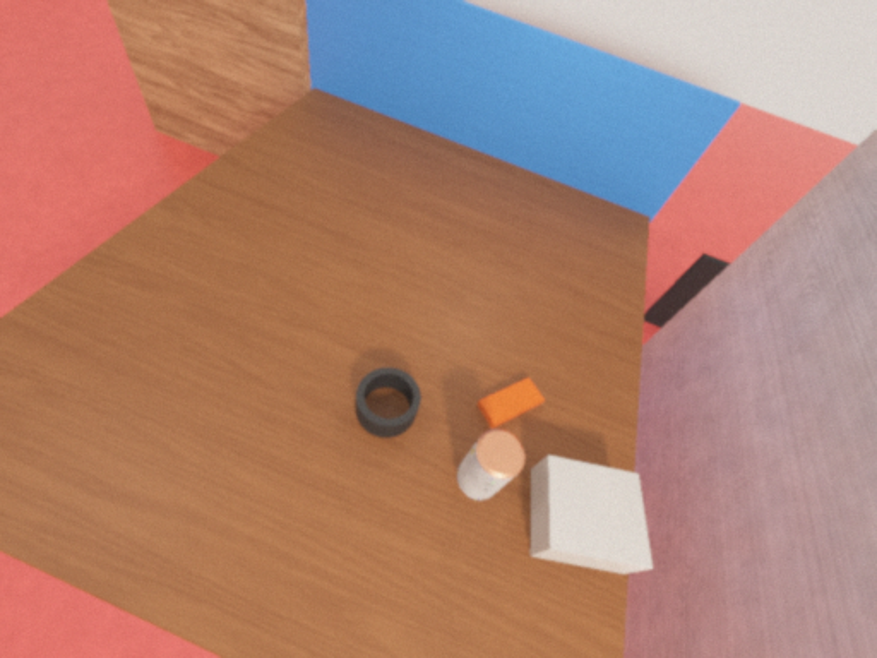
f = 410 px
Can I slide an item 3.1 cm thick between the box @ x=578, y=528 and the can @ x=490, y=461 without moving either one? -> Yes
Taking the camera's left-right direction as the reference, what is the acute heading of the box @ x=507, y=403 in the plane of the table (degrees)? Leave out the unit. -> 29
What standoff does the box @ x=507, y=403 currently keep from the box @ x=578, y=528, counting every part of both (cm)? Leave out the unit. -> 8.5
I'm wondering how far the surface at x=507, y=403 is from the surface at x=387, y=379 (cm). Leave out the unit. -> 20.8
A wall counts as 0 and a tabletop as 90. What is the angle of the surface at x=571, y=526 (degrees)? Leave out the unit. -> 90
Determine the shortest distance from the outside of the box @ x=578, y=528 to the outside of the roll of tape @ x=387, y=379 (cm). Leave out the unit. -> 20.2
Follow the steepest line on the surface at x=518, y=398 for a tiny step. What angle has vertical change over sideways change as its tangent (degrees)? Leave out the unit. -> 0
